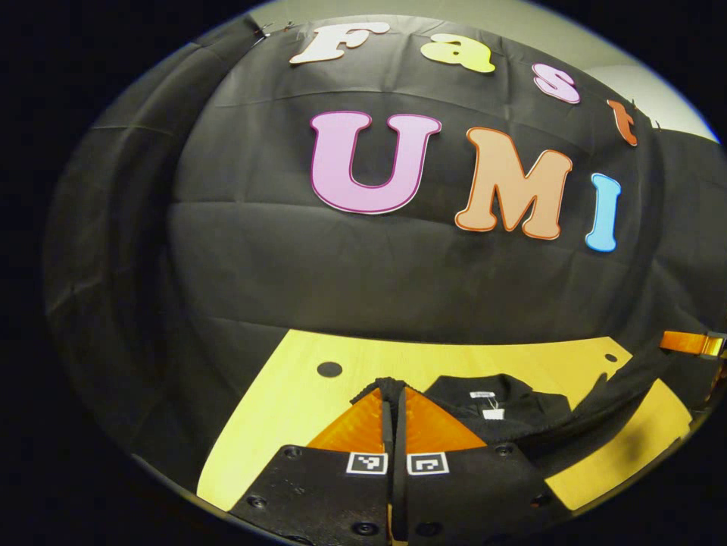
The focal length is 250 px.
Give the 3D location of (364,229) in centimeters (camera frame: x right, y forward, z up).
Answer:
(0.1, 53.2, 11.1)

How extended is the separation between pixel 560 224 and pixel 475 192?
0.269m

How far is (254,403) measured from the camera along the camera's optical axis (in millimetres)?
313

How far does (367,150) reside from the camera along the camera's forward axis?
19.15 inches

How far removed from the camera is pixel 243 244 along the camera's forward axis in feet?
1.821

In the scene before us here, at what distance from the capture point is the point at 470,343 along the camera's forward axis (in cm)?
58.5

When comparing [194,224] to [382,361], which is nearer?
[382,361]

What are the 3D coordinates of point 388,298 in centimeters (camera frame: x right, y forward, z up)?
(5.8, 56.7, -6.9)

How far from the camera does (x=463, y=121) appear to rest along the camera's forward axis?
426mm

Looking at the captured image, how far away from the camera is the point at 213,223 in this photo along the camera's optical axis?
544 mm

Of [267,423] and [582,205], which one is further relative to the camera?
[582,205]

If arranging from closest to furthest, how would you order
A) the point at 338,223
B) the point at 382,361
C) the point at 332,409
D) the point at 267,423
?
the point at 267,423, the point at 332,409, the point at 382,361, the point at 338,223

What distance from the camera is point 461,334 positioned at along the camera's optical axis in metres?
0.580

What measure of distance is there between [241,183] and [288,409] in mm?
578

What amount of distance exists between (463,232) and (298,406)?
0.525 meters

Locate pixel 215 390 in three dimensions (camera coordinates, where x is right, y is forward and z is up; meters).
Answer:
(-0.533, 0.619, -0.447)

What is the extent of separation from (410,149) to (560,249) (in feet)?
1.618

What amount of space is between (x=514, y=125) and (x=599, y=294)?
25.44 inches

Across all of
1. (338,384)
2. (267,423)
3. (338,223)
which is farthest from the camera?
(338,223)

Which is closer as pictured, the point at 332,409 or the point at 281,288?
the point at 332,409

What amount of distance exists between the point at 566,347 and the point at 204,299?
1.044 m

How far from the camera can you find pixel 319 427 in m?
0.285

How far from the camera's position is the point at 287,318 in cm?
59.2
